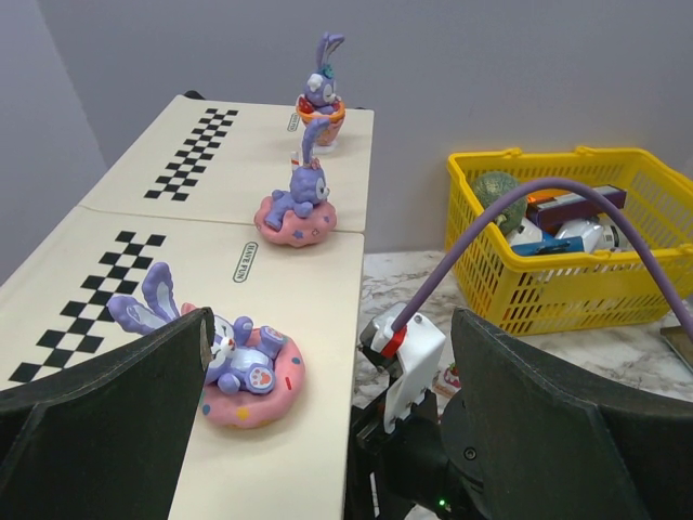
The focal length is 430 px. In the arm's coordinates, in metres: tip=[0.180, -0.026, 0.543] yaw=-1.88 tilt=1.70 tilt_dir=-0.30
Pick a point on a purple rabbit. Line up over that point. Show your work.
Purple rabbit: at (244, 363)
Where the gripper would land: (326, 449)
Offset right in the image ≈ -0.046 m
Offset up in the image ≈ 0.035 m
Image right, in the arm's axes = (cos(yaw), sin(yaw)) = (cos(-1.88), sin(-1.88)) = (-0.304, -0.953)
Image up, in the arm's axes = (-sin(yaw), cos(yaw)) = (0.953, -0.304)
Move = offset right × image right + offset up × image up = -0.046 × (-0.304, -0.953) + 0.035 × (0.953, -0.304) = (0.047, 0.033) m
New position = tip + move = (0.180, -0.026) + (0.047, 0.033) = (0.227, 0.007) m
Length of the move = √(0.047² + 0.033²) = 0.057 m
Already lined up (within 0.02 m)? 0.057 ≥ 0.02, so no
